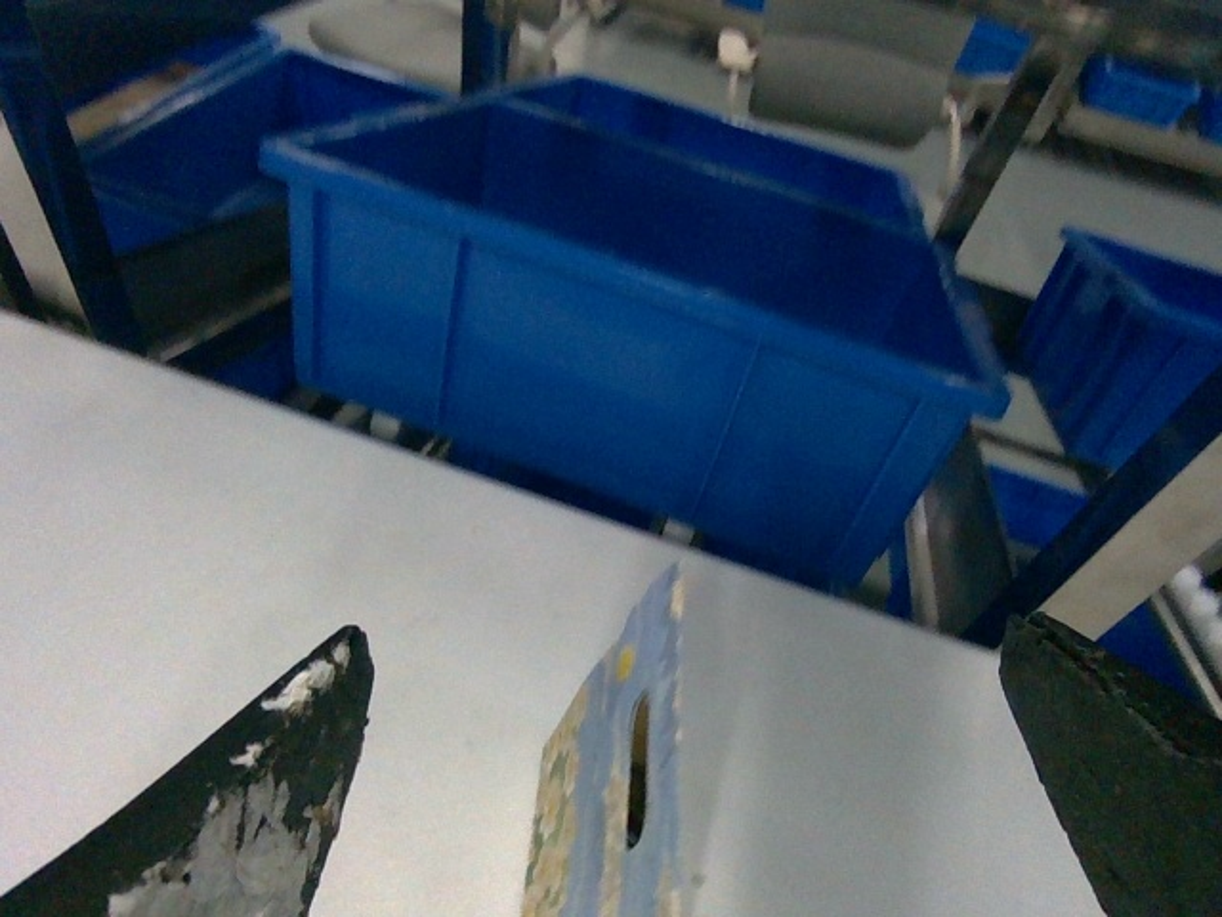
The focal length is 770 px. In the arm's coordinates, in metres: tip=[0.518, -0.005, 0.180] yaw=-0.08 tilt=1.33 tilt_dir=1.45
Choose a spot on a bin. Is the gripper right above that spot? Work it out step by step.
Bin: pixel (749, 362)
Going straight down, the gripper lands: below the picture
Error right in the picture ≈ 0.092 m
Error up in the picture ≈ 0.313 m
Picture right, in the arm's axes = (cos(yaw), sin(yaw)) = (cos(-0.08), sin(-0.08)) = (0.997, -0.080)
Picture up, in the arm's axes = (-sin(yaw), cos(yaw)) = (0.080, 0.997)
Move = error right × picture right + error up × picture up = 0.092 × (0.997, -0.080) + 0.313 × (0.080, 0.997) = (0.117, 0.305) m
Goal = tip + move = (0.518, -0.005) + (0.117, 0.305) = (0.635, 0.300) m
Distance to move = √(0.117² + 0.305²) = 0.327 m
Lined up (within 0.02 m)? 0.327 ≥ 0.02, so no
